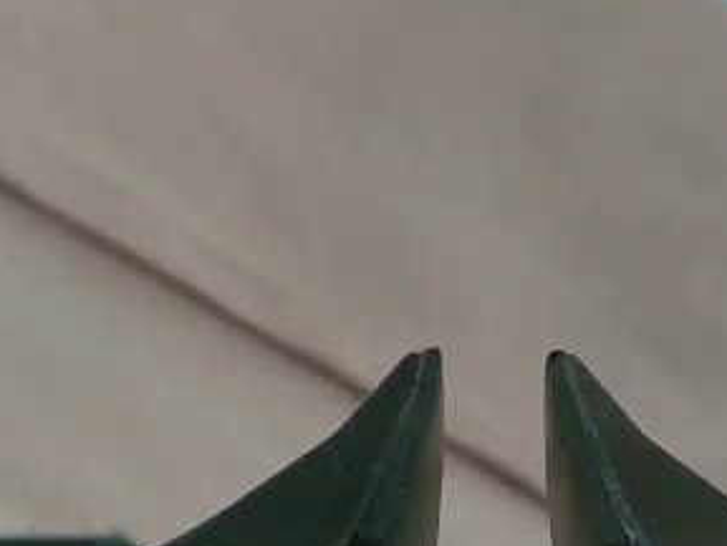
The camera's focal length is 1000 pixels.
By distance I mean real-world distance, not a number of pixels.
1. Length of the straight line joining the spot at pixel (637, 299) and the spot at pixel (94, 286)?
4.3 inches
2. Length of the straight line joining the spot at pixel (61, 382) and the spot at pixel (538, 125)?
4.8 inches
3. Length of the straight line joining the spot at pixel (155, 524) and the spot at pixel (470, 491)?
3.1 inches
